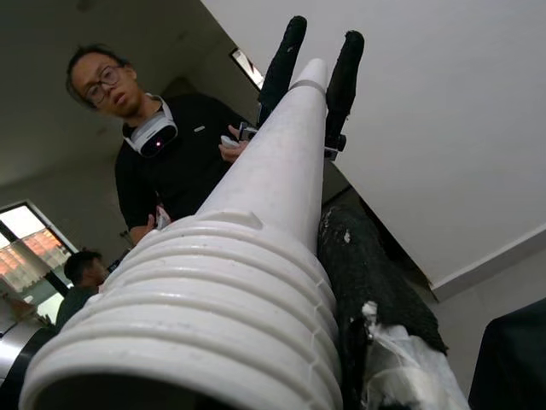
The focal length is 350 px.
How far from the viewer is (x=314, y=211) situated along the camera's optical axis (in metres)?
0.096

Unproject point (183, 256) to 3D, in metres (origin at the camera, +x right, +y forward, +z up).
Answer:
(-0.020, 0.077, -0.013)

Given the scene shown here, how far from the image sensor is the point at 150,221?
1.051m

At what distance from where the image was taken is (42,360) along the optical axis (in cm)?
6.2

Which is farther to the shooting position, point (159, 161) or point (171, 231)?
point (159, 161)

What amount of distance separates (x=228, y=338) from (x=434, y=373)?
3.9cm

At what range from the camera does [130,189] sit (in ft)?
3.407

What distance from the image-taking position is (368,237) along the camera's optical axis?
0.246 ft

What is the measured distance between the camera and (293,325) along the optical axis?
69 mm

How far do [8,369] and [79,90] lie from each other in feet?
2.897

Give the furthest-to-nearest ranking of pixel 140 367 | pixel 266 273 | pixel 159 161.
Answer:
pixel 159 161, pixel 266 273, pixel 140 367

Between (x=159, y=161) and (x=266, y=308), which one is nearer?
(x=266, y=308)

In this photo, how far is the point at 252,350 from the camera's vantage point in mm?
61

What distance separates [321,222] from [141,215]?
3.447ft

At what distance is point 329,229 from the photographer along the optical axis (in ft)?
0.267

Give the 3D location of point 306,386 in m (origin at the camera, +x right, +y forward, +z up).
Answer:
(0.006, 0.063, -0.035)

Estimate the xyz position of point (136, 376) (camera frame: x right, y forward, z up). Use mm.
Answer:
(-23, 56, -29)

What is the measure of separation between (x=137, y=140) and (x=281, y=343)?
104.2cm

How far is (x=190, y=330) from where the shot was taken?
0.060m

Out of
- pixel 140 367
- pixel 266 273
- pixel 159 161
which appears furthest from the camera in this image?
pixel 159 161

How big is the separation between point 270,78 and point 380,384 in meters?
0.213

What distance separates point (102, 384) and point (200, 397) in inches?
0.75
